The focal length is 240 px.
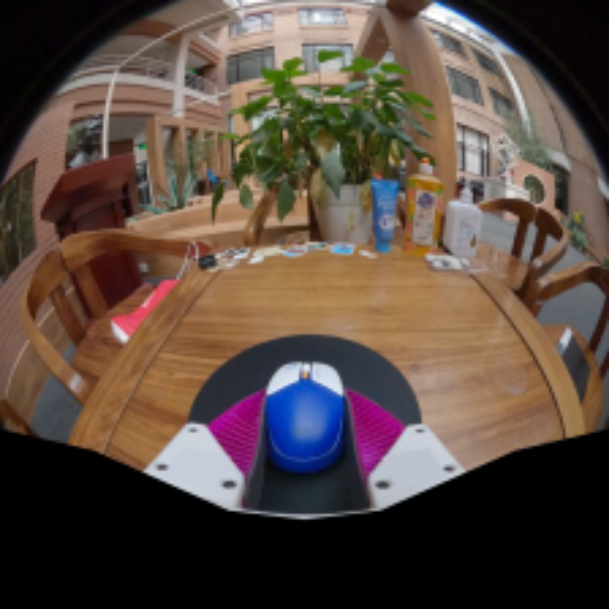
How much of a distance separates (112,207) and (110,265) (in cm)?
38.6

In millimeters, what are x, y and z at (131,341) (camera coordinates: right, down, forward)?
(-265, 57, 289)

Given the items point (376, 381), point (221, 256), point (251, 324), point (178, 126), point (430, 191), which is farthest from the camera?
point (178, 126)

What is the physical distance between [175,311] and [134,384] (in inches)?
6.14

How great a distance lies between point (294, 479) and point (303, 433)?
6.5 cm

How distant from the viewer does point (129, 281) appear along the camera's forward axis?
133.7 centimetres

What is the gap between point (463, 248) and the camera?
0.46 metres

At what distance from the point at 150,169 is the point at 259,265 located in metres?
5.47

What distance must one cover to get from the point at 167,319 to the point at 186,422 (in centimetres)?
20.0

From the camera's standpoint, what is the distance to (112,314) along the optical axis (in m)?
0.69

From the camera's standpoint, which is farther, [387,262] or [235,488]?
[387,262]

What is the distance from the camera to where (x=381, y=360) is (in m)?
0.24

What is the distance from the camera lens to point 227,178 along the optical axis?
20.599ft

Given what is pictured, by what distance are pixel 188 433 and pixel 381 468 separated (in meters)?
0.09

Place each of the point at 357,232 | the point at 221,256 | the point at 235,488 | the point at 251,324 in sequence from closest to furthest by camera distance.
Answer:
the point at 235,488
the point at 251,324
the point at 221,256
the point at 357,232

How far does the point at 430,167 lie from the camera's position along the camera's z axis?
1.268 feet

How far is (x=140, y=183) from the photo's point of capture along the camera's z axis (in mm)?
4459

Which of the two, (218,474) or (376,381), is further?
(376,381)

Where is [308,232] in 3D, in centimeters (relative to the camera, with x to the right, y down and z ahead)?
(2.2, -40.3, 130.4)

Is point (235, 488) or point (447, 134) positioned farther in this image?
point (447, 134)

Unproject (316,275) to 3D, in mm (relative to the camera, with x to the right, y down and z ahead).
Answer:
(21, -50, 421)

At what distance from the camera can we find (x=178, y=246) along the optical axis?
71.1 cm

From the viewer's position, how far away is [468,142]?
425.1 centimetres
